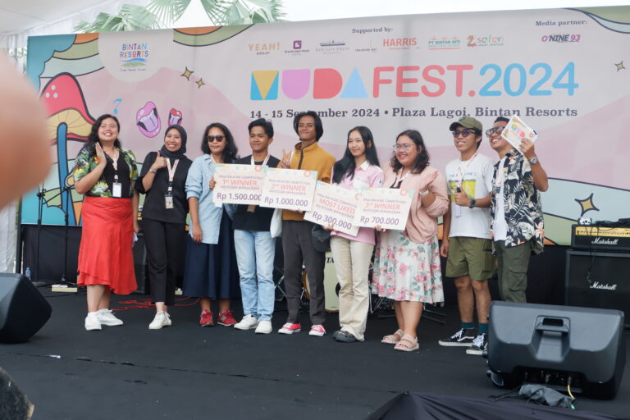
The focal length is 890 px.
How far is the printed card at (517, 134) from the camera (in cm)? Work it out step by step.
Endpoints: (509, 119), (535, 141)
Physical size ≈ 24.0 cm
Apparent size = sqrt((535 - 509)^2 + (141 - 119)^2) = 34 px
Distance from the camera = focal length * physical size / apparent size = 890 * 24.0 / 34 = 628.2 cm
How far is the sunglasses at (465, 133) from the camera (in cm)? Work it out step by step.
Endpoints: (452, 134), (475, 132)
Physical size ≈ 17.2 cm
Apparent size = sqrt((475 - 452)^2 + (134 - 132)^2) = 23 px
Distance from the camera = focal length * physical size / apparent size = 890 * 17.2 / 23 = 665.6 cm
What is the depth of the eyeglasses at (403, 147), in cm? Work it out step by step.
Endpoints: (393, 147), (411, 147)
Physical size ≈ 13.4 cm
Apparent size = 411 - 393 = 18 px
Distance from the camera = focal length * physical size / apparent size = 890 * 13.4 / 18 = 662.6 cm
